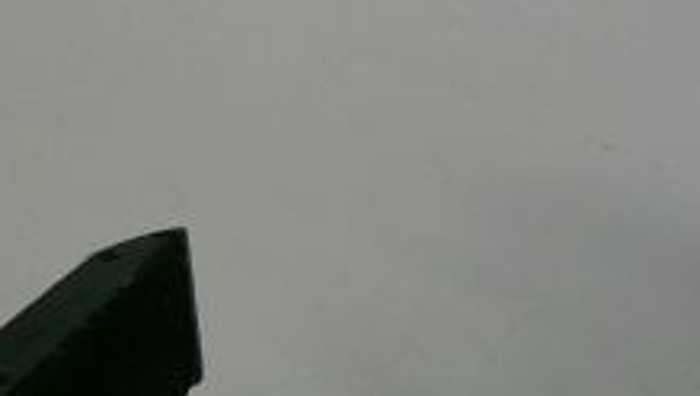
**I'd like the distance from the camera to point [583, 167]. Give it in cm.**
18.1

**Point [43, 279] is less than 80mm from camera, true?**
no

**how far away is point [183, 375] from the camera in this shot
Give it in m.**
0.095

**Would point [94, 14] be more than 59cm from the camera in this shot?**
no

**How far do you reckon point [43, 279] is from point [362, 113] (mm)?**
96

